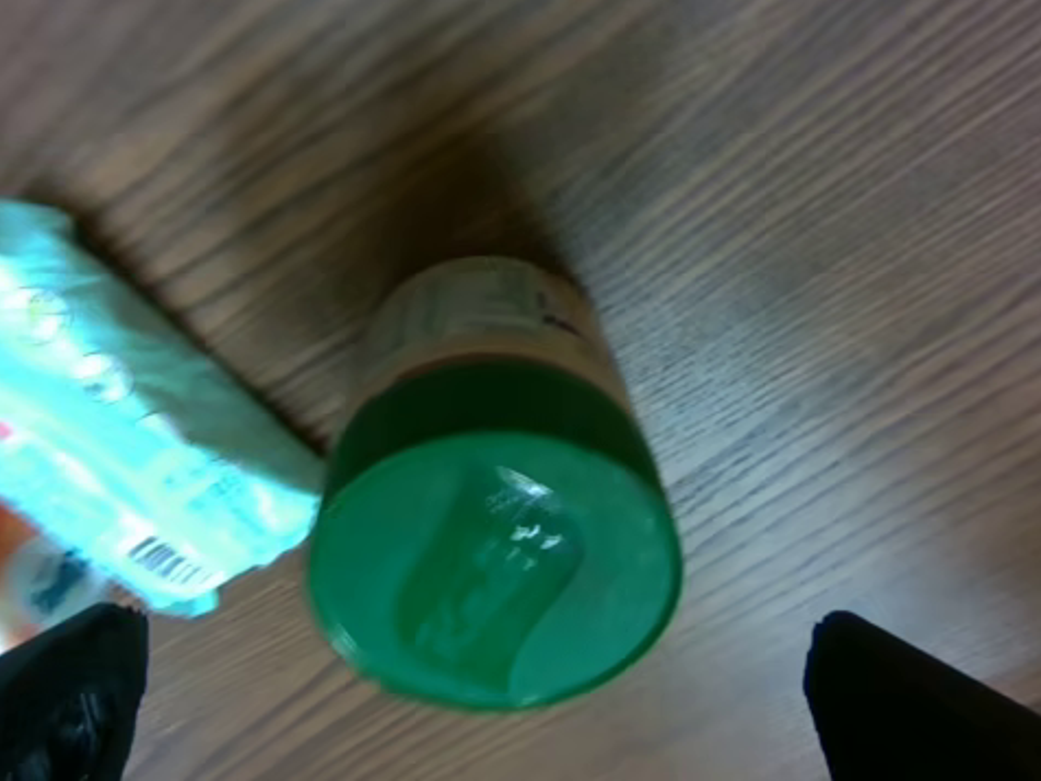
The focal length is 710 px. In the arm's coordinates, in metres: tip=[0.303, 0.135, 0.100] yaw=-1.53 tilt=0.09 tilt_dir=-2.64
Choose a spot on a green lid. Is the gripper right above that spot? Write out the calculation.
Green lid: at (497, 548)
Spot straight below the gripper: (473, 525)
Offset right in the image ~ 0.004 m
Offset up in the image ~ -0.005 m
Image right, in the arm's axes = (cos(yaw), sin(yaw)) = (cos(-1.53), sin(-1.53)) = (0.041, -0.999)
Image up, in the arm's axes = (-sin(yaw), cos(yaw)) = (0.999, 0.041)
Move = offset right * image right + offset up * image up = 0.004 * (0.041, -0.999) + (-0.005) * (0.999, 0.041) = (-0.005, -0.004) m
Target = tip + move = (0.303, 0.135) + (-0.005, -0.004) = (0.298, 0.131) m
Length of the move = sqrt((-0.005)**2 + (-0.004)**2) = 0.006 m
Lined up (within 0.02 m)? 0.006 < 0.02, so yes
